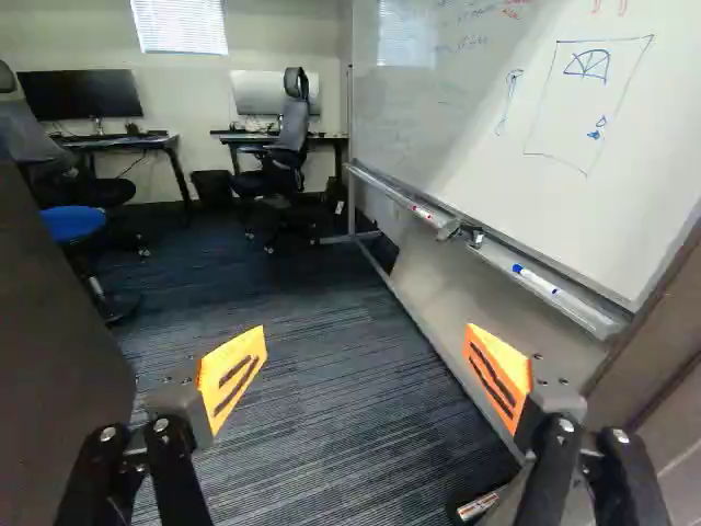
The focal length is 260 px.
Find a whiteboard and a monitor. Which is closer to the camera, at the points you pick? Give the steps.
Whiteboard: pixel (526, 121), depth ≈ 62.5 cm
Monitor: pixel (79, 94), depth ≈ 205.7 cm
Compare the depths: 62.5 < 205.7
Closer: whiteboard
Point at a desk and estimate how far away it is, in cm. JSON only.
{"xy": [110, 141], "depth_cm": 211.8}
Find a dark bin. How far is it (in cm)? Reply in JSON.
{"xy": [211, 187], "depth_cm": 269.8}
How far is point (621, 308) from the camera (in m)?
0.498
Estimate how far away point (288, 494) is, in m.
0.795
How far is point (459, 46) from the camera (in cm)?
78.4
